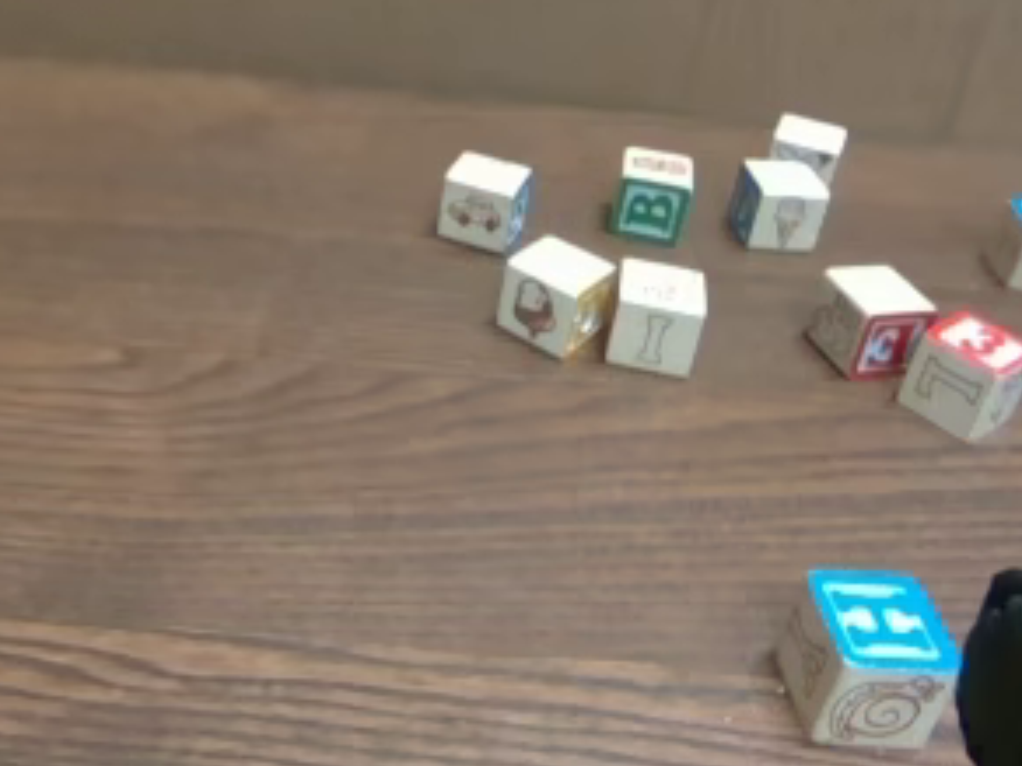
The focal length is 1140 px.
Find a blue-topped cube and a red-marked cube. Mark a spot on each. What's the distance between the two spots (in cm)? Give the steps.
Blue-topped cube: at (869, 645), depth ≈ 27.9 cm
Red-marked cube: at (967, 369), depth ≈ 39.3 cm
Difference across the image ≈ 10.1 cm
Depth difference = 39.3 - 27.9 = 11.4 cm
Total distance = √(difference across the image² + depth difference²) = √(10.1² + 11.4²) = 15.2 cm
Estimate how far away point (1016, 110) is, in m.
0.628
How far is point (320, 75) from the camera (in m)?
0.649
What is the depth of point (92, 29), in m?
0.646
